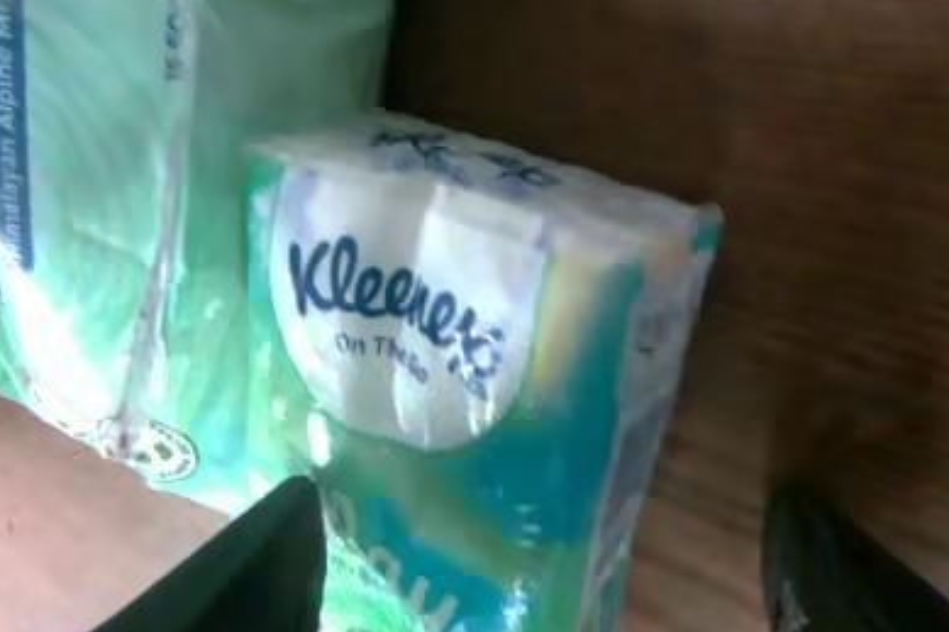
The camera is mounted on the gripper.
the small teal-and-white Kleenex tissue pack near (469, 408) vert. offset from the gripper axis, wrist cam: up by 21mm
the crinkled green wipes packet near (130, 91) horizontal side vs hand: left
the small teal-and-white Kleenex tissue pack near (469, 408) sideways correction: left by 6mm
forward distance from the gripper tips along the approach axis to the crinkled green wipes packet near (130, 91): 14mm
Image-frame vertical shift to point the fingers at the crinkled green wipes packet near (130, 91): up
